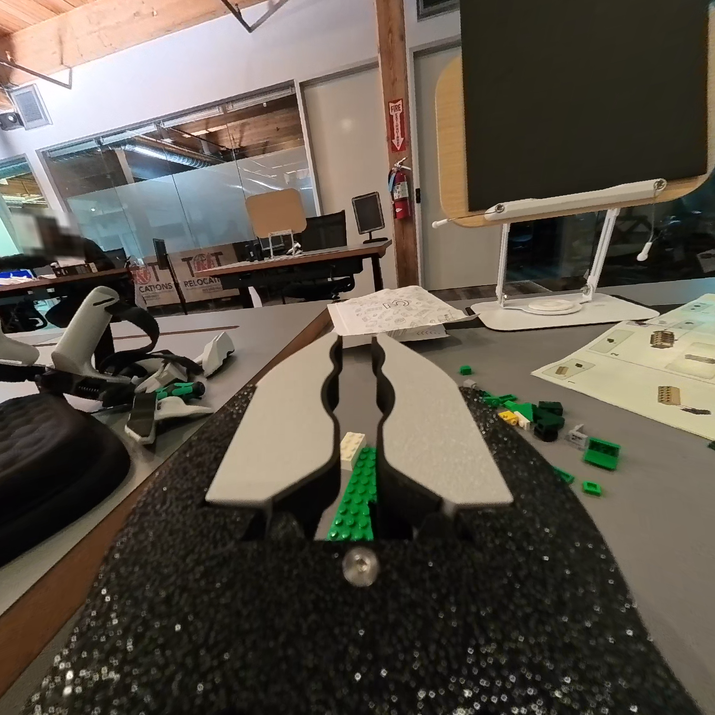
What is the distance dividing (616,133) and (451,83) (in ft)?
0.76

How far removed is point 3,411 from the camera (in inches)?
9.32

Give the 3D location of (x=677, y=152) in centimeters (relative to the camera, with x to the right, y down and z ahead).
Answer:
(41.2, -26.4, 38.7)

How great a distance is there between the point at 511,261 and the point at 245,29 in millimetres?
3872

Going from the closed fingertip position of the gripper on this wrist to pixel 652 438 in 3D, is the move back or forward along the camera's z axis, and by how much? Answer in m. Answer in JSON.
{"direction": "forward", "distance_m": 0.071}

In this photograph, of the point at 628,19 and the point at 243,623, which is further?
the point at 628,19

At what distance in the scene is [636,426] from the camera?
22.9 centimetres

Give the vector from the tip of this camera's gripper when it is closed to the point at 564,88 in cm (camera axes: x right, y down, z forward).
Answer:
(27.8, -35.2, 25.9)

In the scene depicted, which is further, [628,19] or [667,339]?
[628,19]

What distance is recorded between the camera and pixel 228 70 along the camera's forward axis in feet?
10.70

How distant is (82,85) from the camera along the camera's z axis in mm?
3538

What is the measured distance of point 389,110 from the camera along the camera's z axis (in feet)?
6.91

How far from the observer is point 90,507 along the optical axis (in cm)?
18.3

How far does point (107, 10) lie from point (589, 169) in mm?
5274

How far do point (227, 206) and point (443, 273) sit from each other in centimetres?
294.7

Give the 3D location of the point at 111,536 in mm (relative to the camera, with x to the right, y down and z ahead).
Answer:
(-146, 106, 178)

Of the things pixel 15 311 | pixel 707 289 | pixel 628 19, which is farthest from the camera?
pixel 15 311

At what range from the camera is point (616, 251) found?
9.312 ft

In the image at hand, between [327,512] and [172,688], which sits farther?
[327,512]

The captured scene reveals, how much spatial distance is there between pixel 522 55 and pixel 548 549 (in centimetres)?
59.9

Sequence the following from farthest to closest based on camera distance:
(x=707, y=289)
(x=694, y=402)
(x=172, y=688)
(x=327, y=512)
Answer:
(x=707, y=289), (x=694, y=402), (x=327, y=512), (x=172, y=688)

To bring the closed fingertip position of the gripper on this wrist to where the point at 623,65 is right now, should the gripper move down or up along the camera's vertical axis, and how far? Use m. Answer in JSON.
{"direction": "up", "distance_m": 0.369}

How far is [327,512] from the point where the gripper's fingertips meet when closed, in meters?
0.12

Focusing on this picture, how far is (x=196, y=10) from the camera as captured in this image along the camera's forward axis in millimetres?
3046

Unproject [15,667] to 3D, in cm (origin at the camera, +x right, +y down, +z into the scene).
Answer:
(-15.4, 14.0, 13.5)

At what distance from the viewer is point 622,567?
0.14 meters

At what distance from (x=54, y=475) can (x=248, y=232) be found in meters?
4.39
